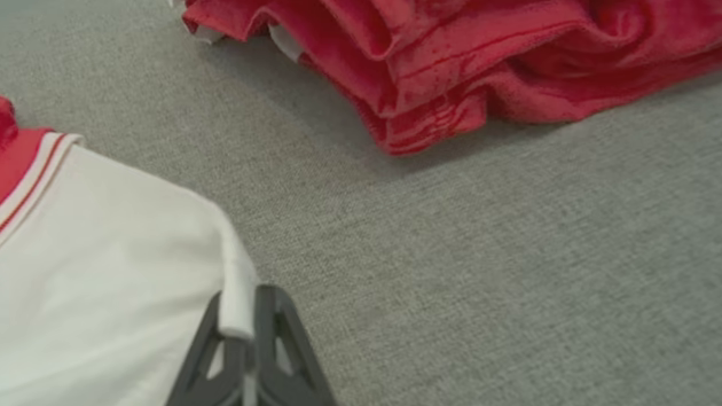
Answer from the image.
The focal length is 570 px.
[request] Give the depth of point (x=487, y=340) relative to the camera.
[reply] 13.9 cm
[request] Give the depth of point (x=673, y=154) relative to the camera.
[reply] 18.3 cm
[request] Give the depth of point (x=598, y=371) relative to the camera.
[reply] 13.4 cm
[request] Give the depth of point (x=237, y=0) relative to the camera.
[reply] 18.0 cm
[request] Give the depth of point (x=603, y=44) relative to the camera.
[reply] 18.2 cm
[request] Give the depth of point (x=638, y=382) relative to the camera.
[reply] 13.2 cm
[request] Based on this photo, what's the distance between point (x=598, y=371) and point (x=237, y=0)?
[reply] 14.3 cm
[request] Could you estimate how far point (x=496, y=145) is from the camera?
[reply] 18.6 cm
